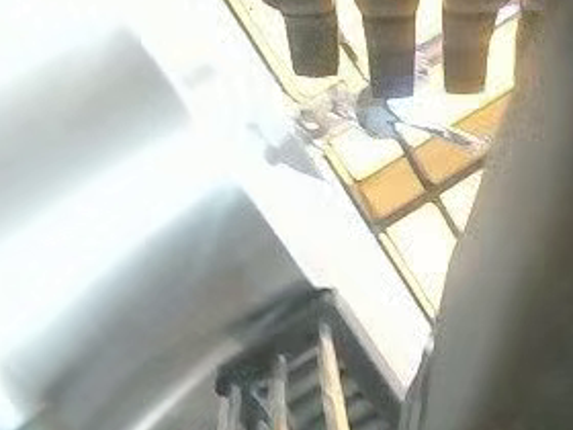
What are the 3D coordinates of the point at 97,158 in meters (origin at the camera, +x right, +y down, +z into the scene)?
(-0.113, -0.037, 0.426)

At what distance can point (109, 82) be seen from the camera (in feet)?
1.342

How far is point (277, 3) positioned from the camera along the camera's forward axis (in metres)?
0.116

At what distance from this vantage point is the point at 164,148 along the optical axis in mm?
423

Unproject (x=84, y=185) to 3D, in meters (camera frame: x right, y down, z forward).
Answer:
(-0.121, -0.021, 0.432)

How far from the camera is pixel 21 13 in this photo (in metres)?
0.396

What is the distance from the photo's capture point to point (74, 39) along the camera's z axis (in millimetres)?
401

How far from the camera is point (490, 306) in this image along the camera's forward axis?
72mm

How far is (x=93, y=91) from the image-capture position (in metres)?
0.411

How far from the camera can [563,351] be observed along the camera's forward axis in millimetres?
65

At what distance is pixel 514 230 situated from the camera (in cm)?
6.4

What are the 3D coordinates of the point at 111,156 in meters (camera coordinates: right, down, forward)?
(-0.105, -0.039, 0.425)
